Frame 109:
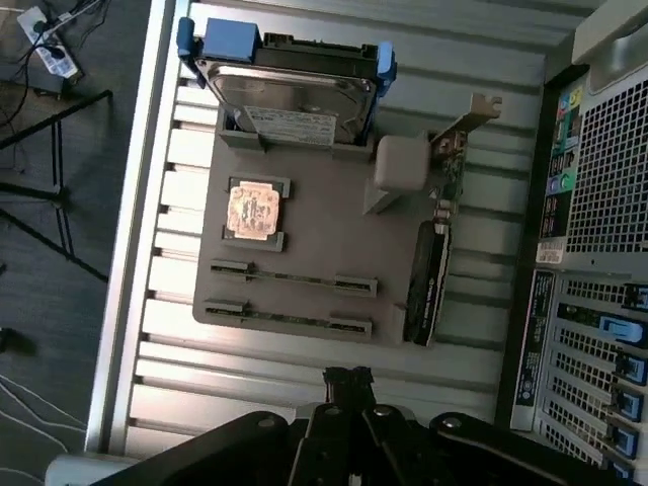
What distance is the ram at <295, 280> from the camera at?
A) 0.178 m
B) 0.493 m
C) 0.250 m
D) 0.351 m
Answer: D
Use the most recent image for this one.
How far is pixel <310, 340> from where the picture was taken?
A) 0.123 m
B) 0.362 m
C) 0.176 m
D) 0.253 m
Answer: B
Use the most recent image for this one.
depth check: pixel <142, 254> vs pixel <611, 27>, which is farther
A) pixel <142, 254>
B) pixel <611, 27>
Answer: A
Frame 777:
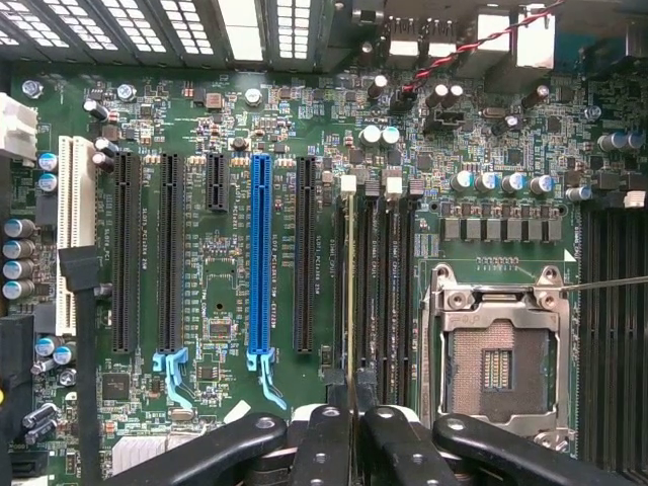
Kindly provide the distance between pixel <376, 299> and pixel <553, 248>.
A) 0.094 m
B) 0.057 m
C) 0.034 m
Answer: A
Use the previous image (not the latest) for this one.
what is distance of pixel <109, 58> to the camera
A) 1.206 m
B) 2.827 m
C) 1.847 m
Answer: A
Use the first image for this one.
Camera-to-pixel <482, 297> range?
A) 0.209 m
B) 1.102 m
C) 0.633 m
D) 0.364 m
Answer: D
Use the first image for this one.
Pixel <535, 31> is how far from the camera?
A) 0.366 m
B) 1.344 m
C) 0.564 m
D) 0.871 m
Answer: A
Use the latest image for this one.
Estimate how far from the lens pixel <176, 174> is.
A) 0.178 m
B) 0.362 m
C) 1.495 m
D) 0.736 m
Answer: A
